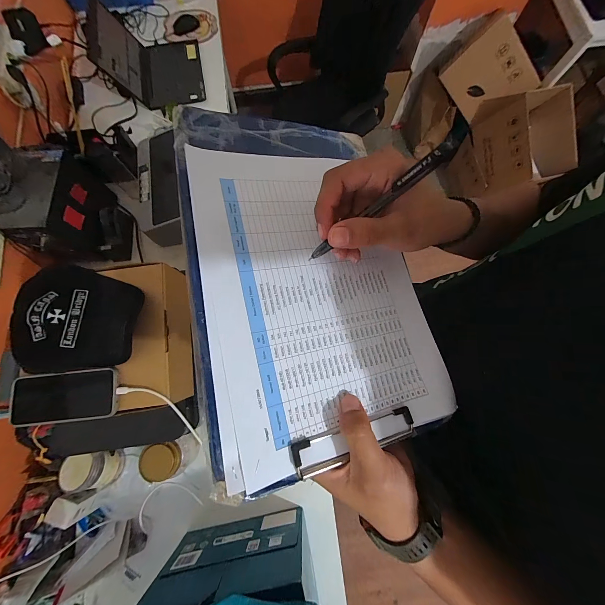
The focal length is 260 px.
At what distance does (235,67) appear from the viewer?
1.778 metres

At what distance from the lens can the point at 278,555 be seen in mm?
517

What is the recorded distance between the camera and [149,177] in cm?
81.0

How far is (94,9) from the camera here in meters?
0.836

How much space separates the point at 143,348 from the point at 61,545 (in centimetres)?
60.3

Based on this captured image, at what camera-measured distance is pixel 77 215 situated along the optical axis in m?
0.727

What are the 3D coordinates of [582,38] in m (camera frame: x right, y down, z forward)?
(1.172, -1.105, 1.098)

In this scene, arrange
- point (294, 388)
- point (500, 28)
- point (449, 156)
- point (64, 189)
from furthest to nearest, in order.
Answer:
point (449, 156), point (500, 28), point (64, 189), point (294, 388)

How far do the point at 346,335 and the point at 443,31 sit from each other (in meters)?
1.867

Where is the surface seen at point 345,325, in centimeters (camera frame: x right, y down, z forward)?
(4.2, 2.3, 25.5)

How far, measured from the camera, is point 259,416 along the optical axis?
205 mm

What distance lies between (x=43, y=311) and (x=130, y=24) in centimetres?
135.6

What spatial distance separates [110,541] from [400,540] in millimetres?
755

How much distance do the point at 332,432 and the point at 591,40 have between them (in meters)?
1.909

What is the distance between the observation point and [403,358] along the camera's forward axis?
265 mm

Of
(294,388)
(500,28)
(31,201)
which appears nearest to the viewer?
(294,388)

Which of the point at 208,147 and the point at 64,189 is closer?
the point at 208,147

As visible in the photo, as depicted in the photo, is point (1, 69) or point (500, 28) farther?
point (500, 28)

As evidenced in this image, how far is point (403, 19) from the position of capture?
1221 millimetres

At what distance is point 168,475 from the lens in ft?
2.003

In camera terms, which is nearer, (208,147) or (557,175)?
(208,147)

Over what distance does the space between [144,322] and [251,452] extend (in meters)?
0.369

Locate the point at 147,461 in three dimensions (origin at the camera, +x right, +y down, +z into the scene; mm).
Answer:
(-358, 368, 606)
